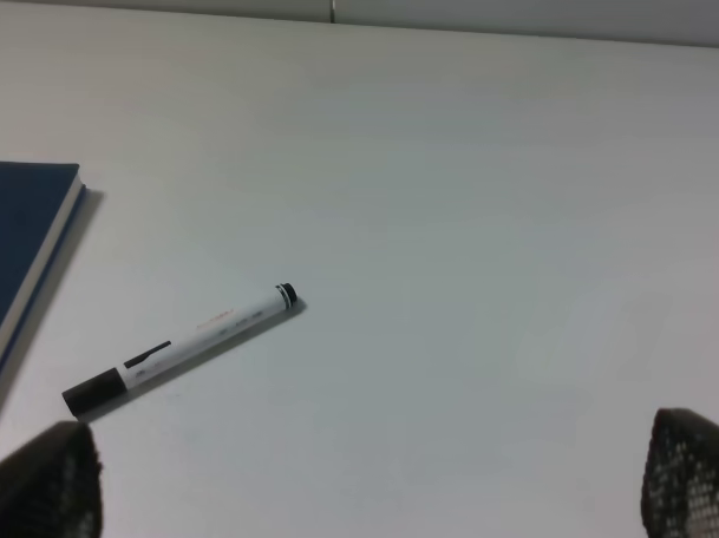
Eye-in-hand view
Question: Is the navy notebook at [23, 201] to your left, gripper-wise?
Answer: yes

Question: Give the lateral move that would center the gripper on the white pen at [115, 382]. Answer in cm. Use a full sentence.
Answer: Centering the tool tip on the white pen at [115, 382] calls for a sideways translation of 13.3cm to the left.

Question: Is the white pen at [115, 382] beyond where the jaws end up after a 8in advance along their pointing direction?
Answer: yes

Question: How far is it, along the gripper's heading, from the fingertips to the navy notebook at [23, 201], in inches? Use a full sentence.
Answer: Depth-wise, along the approach, the navy notebook at [23, 201] lies in front of the fingers by 14.3in.

